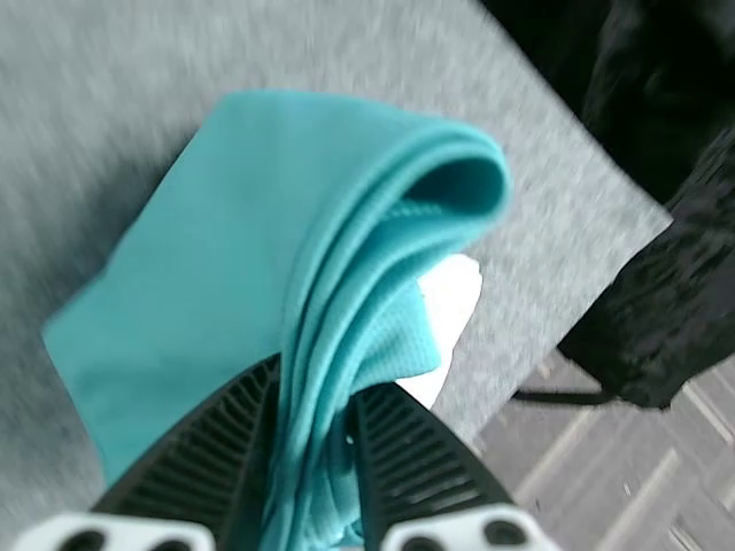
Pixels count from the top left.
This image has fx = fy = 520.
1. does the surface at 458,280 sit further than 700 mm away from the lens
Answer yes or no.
No.
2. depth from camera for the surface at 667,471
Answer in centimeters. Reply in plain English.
Along the camera's viewing axis, the surface at 667,471 is 127.2 cm out.
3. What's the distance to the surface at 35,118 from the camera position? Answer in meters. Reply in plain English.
In this image, the depth of the surface at 35,118 is roughly 0.280 m.
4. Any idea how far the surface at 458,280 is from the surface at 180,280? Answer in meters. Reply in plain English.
The Euclidean distance from the surface at 458,280 to the surface at 180,280 measures 0.161 m.
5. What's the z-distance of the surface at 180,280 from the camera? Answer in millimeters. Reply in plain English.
From the lens, the surface at 180,280 is about 194 mm away.
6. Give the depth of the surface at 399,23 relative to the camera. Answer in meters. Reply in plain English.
From the lens, the surface at 399,23 is about 0.340 m away.
